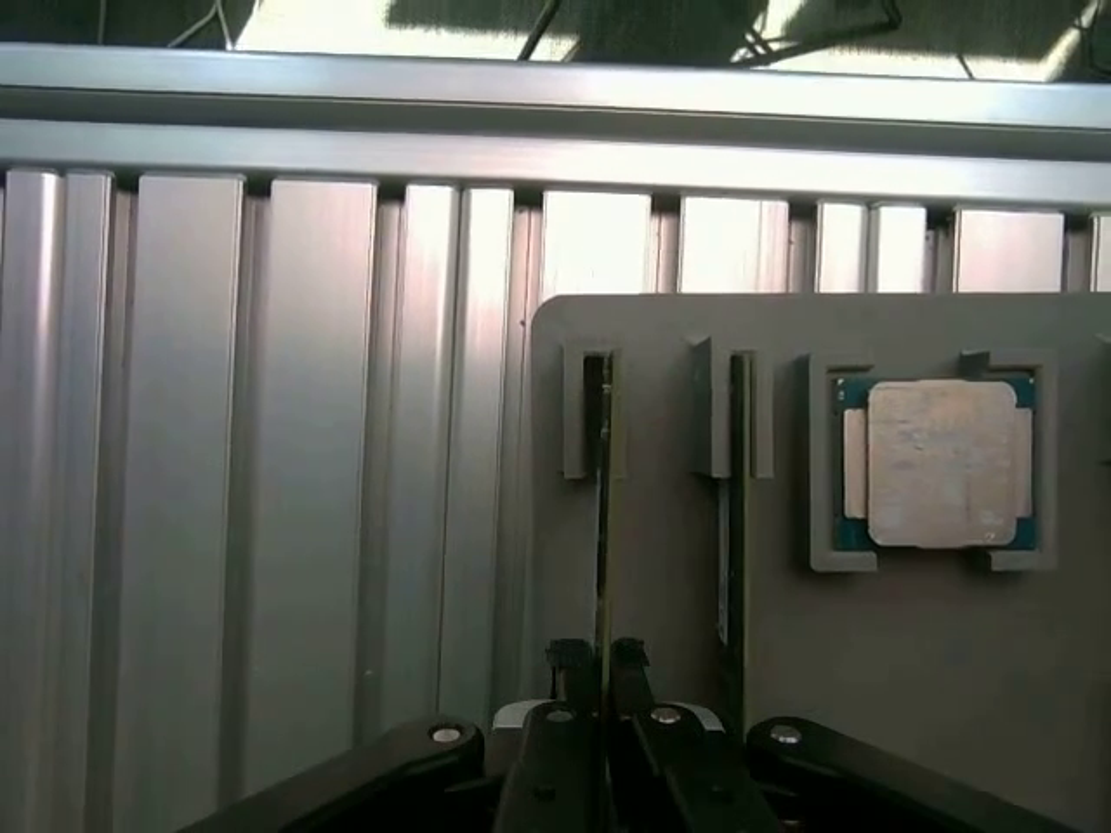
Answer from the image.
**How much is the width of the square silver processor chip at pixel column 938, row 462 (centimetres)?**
Just about 3.9 cm.

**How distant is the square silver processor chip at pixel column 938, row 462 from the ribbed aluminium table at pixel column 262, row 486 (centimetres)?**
Roughly 18.5 cm.

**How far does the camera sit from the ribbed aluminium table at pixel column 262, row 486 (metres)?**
Approximately 0.199 m.

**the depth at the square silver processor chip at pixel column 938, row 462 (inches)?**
That's 6.9 in.

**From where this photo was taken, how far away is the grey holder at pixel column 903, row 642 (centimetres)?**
Approximately 18.7 cm.

